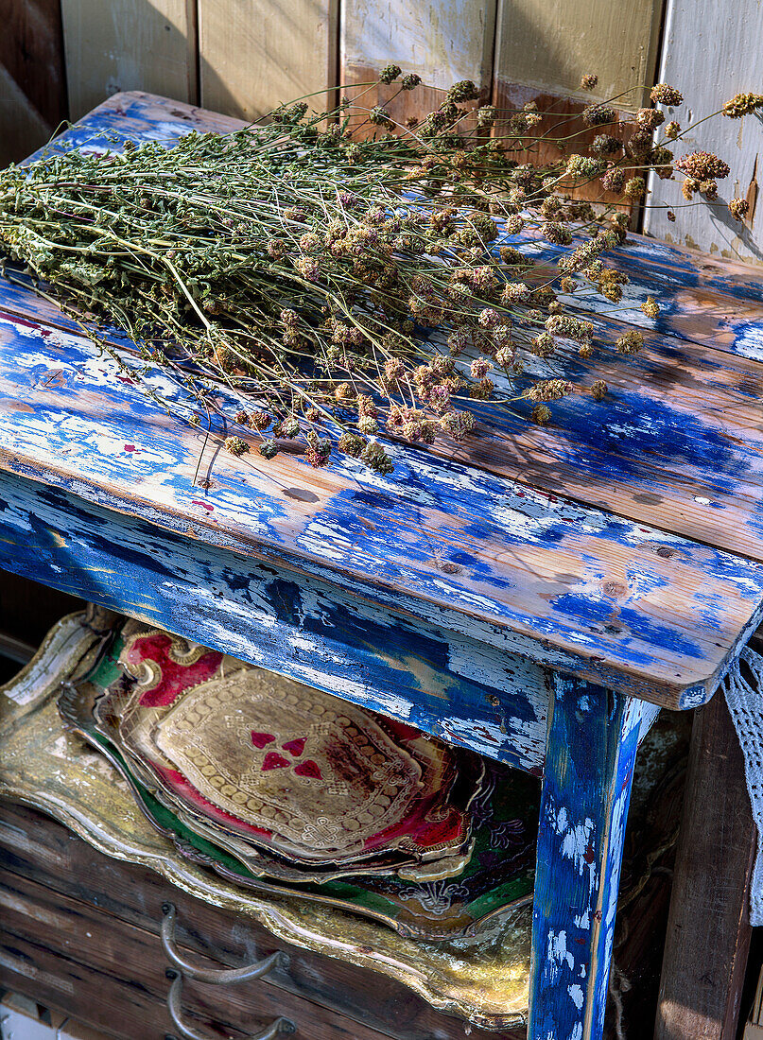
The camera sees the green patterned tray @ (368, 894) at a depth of 107.4 cm.
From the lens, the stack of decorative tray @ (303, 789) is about 111.9 cm away.
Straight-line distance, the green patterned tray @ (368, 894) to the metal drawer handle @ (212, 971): 14.3 cm.
